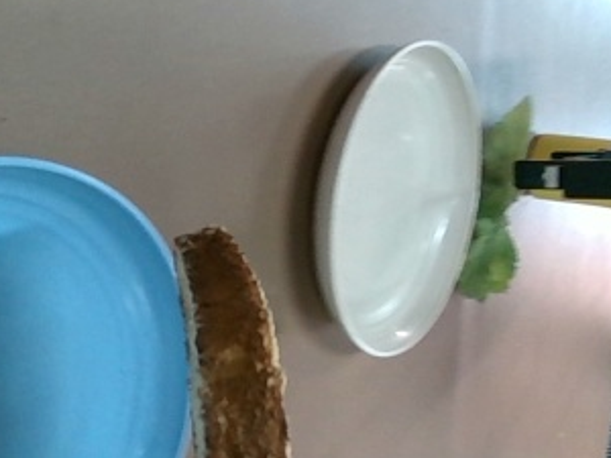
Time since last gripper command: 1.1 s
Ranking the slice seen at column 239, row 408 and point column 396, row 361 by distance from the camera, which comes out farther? point column 396, row 361
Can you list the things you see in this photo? I see a blue plate, a browned slice of bread, a white oval-looking dish, some leafy greens, and part of a black and yellow gripper.
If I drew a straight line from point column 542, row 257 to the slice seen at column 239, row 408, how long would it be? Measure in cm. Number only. 82.7
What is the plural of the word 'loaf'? The plural of 'loaf' is 'loaves'.
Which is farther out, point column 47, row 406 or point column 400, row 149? point column 400, row 149
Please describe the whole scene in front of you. A blue dish and an empty white dish sit on a pale, pinkish-grey surface, with a browned slice of bread beside the blue one. Some green leaves lie just past the white dish, near a black and yellow gripper part that reaches in from the right edge. The picture is a bit blurry, and the surface looks brighter toward the right.
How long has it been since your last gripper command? 1.1 seconds
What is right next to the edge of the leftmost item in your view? A browned slice of bread.
